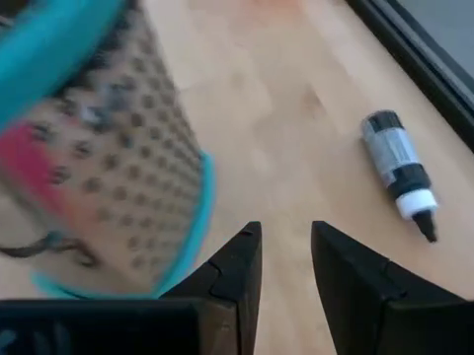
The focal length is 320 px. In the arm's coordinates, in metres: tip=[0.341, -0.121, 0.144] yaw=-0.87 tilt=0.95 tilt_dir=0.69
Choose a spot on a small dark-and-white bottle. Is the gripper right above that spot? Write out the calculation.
Small dark-and-white bottle: pixel (399, 168)
Going straight down, the gripper lands at: (268, 317)
Gap right in the image ≈ 0.107 m
Gap up in the image ≈ 0.108 m
Image right, in the arm's axes = (cos(yaw), sin(yaw)) = (cos(-0.87), sin(-0.87)) = (0.645, -0.764)
Image up, in the arm's axes = (-sin(yaw), cos(yaw)) = (0.764, 0.645)
Move = gap right * image right + gap up * image up = 0.107 * (0.645, -0.764) + 0.108 * (0.764, 0.645) = (0.152, -0.012) m
Target = tip + move = (0.341, -0.121) + (0.152, -0.012) = (0.493, -0.133) m
Length of the move = sqrt(0.152^2 + (-0.012)^2) = 0.152 m
Lined up (within 0.02 m)? 0.152 >= 0.02, so no
